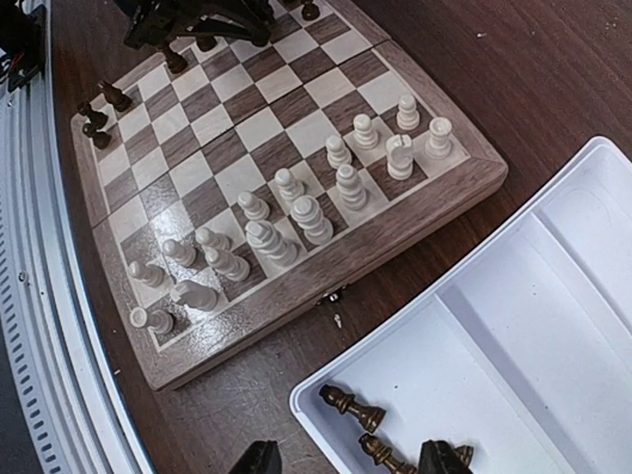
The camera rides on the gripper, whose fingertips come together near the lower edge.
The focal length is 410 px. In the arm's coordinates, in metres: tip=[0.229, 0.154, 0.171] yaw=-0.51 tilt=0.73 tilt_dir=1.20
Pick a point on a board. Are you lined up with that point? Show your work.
Board: at (208, 133)
Where the gripper would land if lowered straight down: (380, 410)
Error right in the image ≈ -0.124 m
Error up in the image ≈ 0.199 m
Image right, in the arm's axes = (cos(yaw), sin(yaw)) = (cos(-0.51), sin(-0.51)) = (0.873, -0.488)
Image up, in the arm's axes = (-sin(yaw), cos(yaw)) = (0.488, 0.873)
Move = error right × image right + error up × image up = -0.124 × (0.873, -0.488) + 0.199 × (0.488, 0.873) = (-0.011, 0.234) m
Target = tip + move = (0.229, 0.154) + (-0.011, 0.234) = (0.218, 0.388) m
Length of the move = √((-0.011)² + 0.234²) = 0.234 m
Lined up (within 0.02 m)? 0.234 ≥ 0.02, so no
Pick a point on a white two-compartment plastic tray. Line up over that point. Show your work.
White two-compartment plastic tray: at (560, 354)
Where the gripper would land if lowered straight down: (380, 410)
Error right in the image ≈ 0.120 m
Error up in the image ≈ 0.027 m
Image right, in the arm's axes = (cos(yaw), sin(yaw)) = (cos(-0.51), sin(-0.51)) = (0.873, -0.488)
Image up, in the arm's axes = (-sin(yaw), cos(yaw)) = (0.488, 0.873)
Move = error right × image right + error up × image up = 0.120 × (0.873, -0.488) + 0.027 × (0.488, 0.873) = (0.118, -0.035) m
Target = tip + move = (0.229, 0.154) + (0.118, -0.035) = (0.347, 0.119) m
Length of the move = √(0.118² + (-0.035)²) = 0.123 m
Already lined up (within 0.02 m)? 0.123 ≥ 0.02, so no
